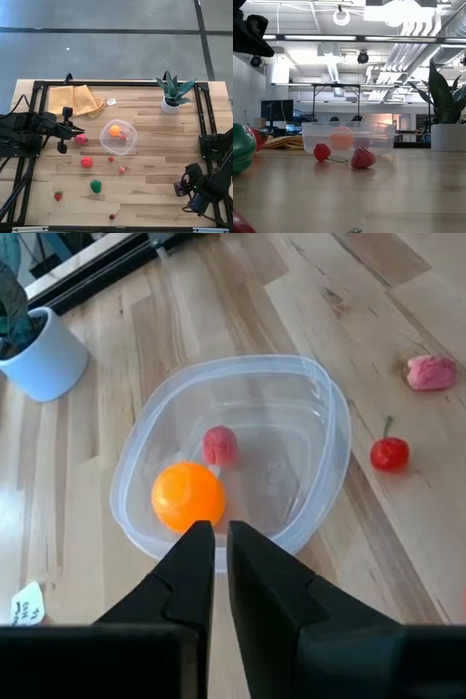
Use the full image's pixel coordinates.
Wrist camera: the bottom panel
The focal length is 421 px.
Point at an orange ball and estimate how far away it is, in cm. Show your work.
Location: (188, 496)
Opposite edges: (151, 503), (223, 488)
Size in pixels = √((223 - 151)² + (503 - 488)²) = 74 px
Actual size ≈ 5.4 cm
Depth = focal length · actual size / size in pixels = 421 · 5.4 / 74 = 30.7 cm
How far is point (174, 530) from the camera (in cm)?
30.8
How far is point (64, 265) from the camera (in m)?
0.732
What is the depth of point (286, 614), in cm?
6.2
